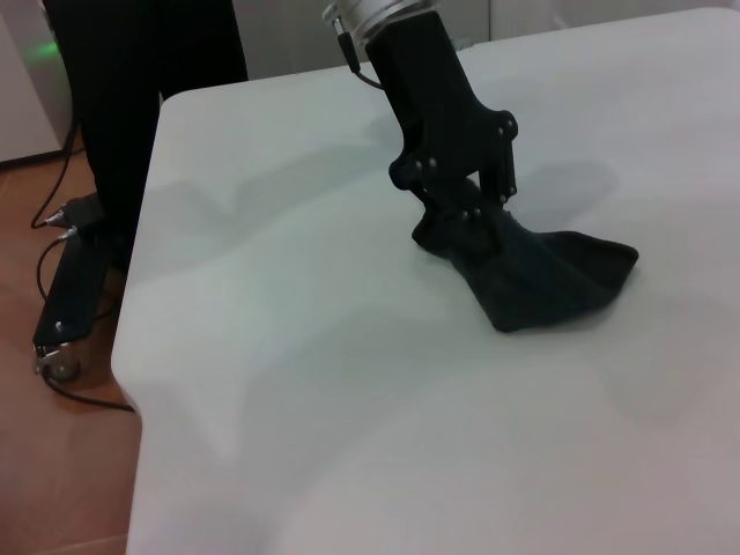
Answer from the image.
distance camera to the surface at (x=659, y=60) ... 65.5 cm
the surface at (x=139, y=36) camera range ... 128.1 cm
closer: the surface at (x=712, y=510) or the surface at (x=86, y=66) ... the surface at (x=712, y=510)
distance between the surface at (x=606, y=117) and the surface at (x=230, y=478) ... 42.3 cm
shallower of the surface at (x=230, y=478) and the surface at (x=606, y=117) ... the surface at (x=230, y=478)
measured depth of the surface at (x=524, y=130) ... 57.9 cm
